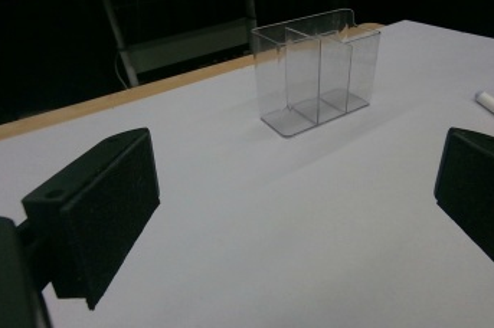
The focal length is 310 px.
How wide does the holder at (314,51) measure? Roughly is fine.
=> 14 centimeters
